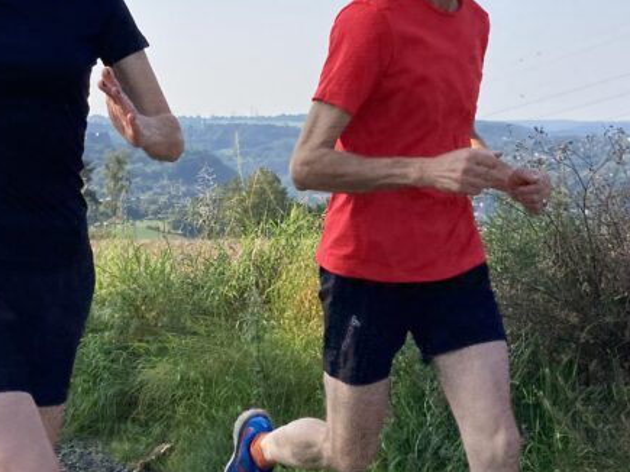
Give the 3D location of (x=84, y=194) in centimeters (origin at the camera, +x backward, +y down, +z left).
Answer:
(-377, -11, 63)

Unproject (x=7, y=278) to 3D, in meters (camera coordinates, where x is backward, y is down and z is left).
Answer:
(-3.43, 0.11, 0.77)

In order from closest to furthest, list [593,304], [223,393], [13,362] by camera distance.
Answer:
[13,362], [593,304], [223,393]

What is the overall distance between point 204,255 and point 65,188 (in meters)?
5.25

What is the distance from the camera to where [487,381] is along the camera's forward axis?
3.98 m

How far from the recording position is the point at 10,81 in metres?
3.38

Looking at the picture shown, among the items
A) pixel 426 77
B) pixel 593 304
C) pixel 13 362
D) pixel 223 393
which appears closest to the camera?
pixel 13 362

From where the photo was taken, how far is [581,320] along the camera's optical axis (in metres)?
5.51

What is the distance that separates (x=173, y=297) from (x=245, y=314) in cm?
77

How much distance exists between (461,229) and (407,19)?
25.3 inches

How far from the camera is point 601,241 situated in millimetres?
5604

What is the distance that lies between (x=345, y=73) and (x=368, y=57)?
3.1 inches

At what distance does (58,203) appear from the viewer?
138 inches

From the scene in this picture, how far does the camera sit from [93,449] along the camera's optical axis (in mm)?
7725

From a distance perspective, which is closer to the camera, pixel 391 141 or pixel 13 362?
pixel 13 362

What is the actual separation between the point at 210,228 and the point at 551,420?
4232 mm

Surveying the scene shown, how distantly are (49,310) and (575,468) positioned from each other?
2187mm

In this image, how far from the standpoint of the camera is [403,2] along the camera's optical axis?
13.3 feet

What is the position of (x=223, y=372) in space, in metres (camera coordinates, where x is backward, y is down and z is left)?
(-7.27, 0.72, 0.48)

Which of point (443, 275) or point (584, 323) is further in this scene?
point (584, 323)

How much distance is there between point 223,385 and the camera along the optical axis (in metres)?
7.21

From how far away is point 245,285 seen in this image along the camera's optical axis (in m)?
8.34

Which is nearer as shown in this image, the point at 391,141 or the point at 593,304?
the point at 391,141
